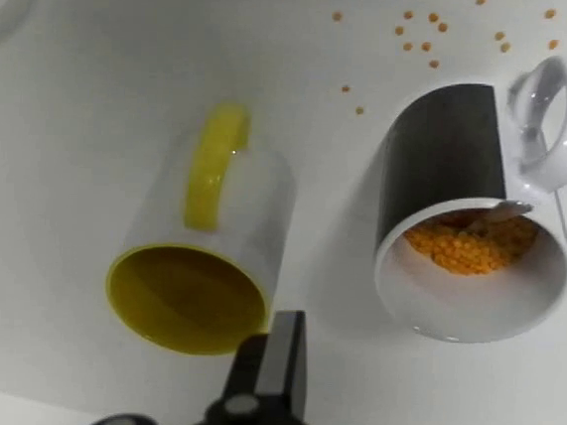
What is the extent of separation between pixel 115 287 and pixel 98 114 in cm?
11.8

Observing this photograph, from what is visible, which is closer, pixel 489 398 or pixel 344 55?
pixel 344 55

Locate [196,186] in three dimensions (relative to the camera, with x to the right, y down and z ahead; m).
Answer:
(-0.038, -0.011, 0.312)

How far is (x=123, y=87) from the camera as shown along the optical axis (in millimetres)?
383

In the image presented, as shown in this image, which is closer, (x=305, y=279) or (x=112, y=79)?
(x=112, y=79)

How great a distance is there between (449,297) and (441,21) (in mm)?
137

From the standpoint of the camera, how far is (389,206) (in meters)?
0.311

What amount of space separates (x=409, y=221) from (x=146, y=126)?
0.592 ft

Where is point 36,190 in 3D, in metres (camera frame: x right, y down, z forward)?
(-0.152, -0.013, 0.443)

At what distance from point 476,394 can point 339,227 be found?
0.199 metres

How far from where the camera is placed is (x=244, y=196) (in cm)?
34.7

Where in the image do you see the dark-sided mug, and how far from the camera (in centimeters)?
(444, 146), 30.7 centimeters

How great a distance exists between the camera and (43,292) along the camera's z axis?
0.507m

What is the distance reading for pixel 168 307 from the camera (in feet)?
1.155

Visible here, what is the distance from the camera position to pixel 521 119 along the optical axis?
1.044ft

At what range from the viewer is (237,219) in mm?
332

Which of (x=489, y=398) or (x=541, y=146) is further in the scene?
(x=489, y=398)

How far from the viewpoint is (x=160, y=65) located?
0.371m
